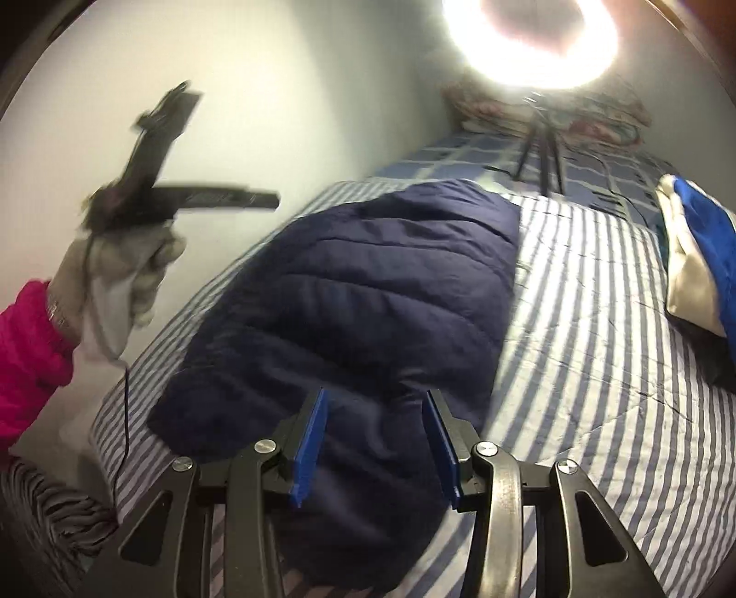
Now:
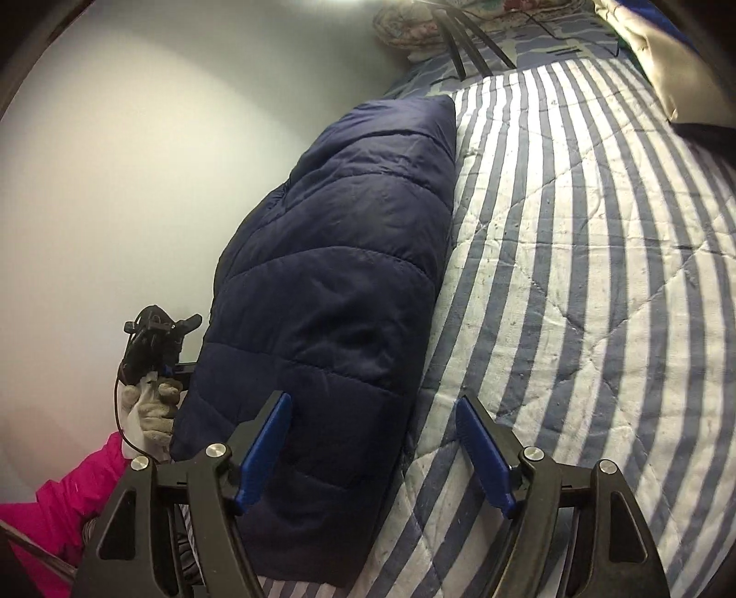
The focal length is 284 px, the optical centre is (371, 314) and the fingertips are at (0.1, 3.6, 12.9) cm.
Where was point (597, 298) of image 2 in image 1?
[589, 409]
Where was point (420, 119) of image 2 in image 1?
[511, 228]
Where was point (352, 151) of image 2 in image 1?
[464, 229]
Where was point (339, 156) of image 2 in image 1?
[449, 226]
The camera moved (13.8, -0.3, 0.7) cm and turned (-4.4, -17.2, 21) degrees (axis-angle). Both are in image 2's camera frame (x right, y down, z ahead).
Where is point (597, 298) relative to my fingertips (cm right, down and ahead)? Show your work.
Same point in image 1: (589, 409)
Lens distortion: too large to triangulate
Estimated depth ≈ 11.6 cm
Right of the camera ≈ 12.1 cm
Down from the camera ≈ -0.8 cm
From the fingertips = (right, down, depth) − fingertips = (12.1, -0.8, 11.6) − (0.1, 3.6, 12.9) = (12.0, -4.4, -1.3) cm
If I closed now, would that point be between the fingertips? no
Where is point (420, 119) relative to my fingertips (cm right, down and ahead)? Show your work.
Same point in image 1: (511, 228)
Lens distortion: significant, but it mostly cancels in the depth
Corrected for the turn = (511, 228) rotated by (4.4, 17.2, -21) degrees = (586, 108)
Parallax in x = 586 − 420 = 166 px
Pixels from centre = 586 − 371 = 215 px
Depth = (focal length × move right − pixels from centre × move ahead) / parallax = (284 × 13.8 − 215 × 0.7) / 166 = (3919.2 − 150.5) / 166 = 3768.7 / 166 = 22.7 cm
Right of the camera ≈ 4.8 cm
Down from the camera ≈ -19.1 cm
From the fingertips = (right, down, depth) − fingertips = (4.8, -19.1, 22.7) − (0.1, 3.6, 12.9) = (4.7, -22.7, 9.8) cm
If I closed now, would that point be between the fingertips? no
